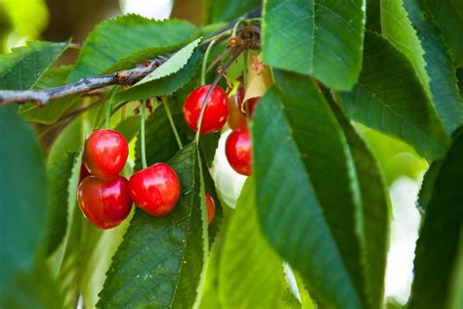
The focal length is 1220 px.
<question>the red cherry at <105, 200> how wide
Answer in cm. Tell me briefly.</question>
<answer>roughly 2.1 centimetres</answer>
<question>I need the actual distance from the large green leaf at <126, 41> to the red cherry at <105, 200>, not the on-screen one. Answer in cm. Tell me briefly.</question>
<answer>10.0 centimetres or so.</answer>
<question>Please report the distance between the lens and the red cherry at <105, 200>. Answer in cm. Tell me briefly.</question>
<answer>Its depth is about 46.0 centimetres.</answer>
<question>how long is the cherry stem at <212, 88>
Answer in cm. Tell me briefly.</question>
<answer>Around 4.2 centimetres, longest side.</answer>
